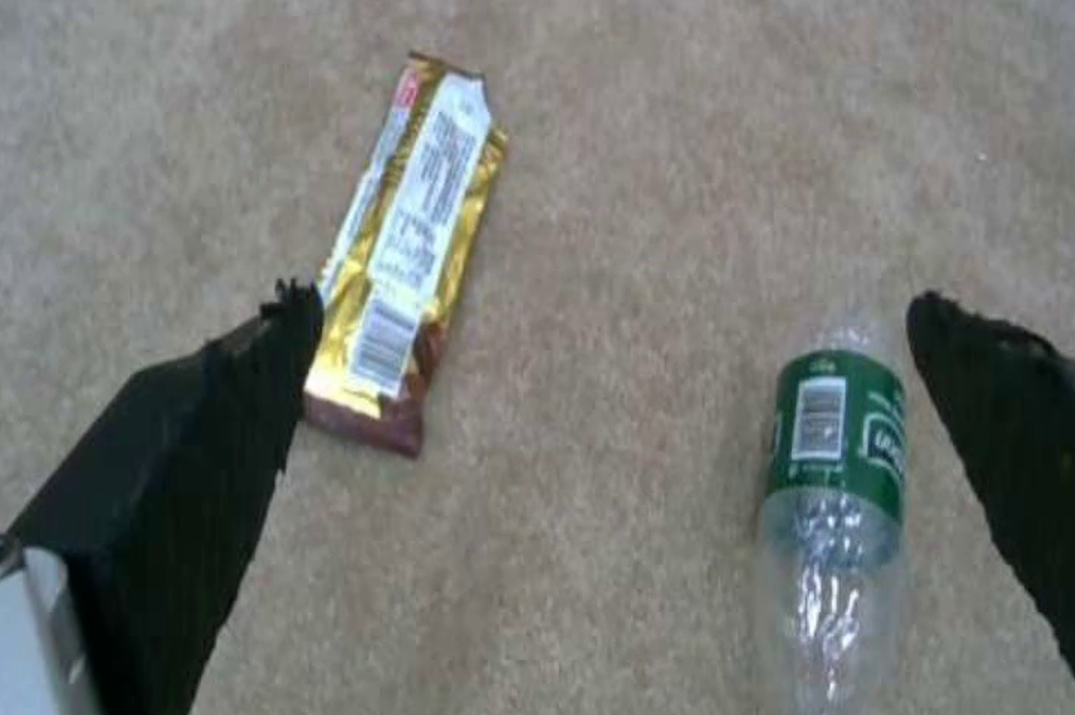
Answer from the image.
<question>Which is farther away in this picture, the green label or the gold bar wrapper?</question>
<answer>gold bar wrapper</answer>
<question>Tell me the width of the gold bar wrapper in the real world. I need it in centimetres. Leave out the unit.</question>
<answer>6.7</answer>
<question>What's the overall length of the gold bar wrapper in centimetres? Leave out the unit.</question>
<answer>19.2</answer>
